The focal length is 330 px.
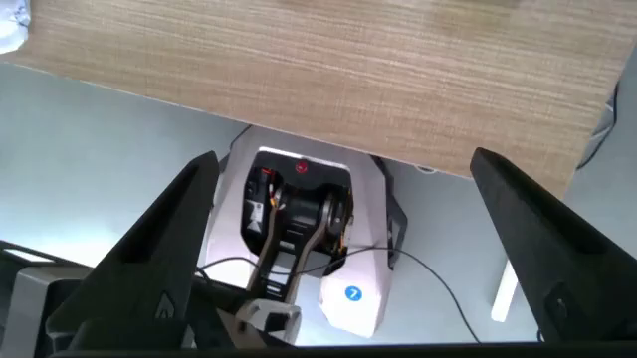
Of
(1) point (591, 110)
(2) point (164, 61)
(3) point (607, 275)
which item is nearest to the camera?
(3) point (607, 275)

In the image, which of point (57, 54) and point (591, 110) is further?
point (57, 54)

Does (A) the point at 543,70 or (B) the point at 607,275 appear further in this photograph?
(A) the point at 543,70

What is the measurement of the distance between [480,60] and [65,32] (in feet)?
1.33

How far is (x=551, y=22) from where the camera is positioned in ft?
0.73

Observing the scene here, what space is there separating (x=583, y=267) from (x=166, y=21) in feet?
1.15

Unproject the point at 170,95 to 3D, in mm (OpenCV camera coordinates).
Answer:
(-146, -81, 322)

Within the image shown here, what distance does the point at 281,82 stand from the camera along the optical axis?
0.939 feet

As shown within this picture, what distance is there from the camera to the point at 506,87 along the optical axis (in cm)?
23.9

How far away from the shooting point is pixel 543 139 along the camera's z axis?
0.793 feet

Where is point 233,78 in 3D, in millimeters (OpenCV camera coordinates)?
(-77, -92, 298)

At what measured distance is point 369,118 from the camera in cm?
27.2

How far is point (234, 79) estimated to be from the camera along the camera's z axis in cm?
29.8

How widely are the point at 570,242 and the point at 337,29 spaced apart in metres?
0.23

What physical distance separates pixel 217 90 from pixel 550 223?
28.8 cm

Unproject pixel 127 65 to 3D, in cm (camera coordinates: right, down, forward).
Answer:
(-19.3, -11.5, 32.8)

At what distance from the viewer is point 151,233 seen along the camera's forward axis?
8.1 cm

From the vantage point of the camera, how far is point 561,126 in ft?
0.78

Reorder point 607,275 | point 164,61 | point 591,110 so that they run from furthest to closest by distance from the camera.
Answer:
point 164,61 > point 591,110 > point 607,275

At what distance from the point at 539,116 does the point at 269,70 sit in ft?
0.72

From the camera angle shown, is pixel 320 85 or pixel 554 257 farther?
pixel 320 85

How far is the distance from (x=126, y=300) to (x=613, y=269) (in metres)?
0.10

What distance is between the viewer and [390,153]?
27.6cm
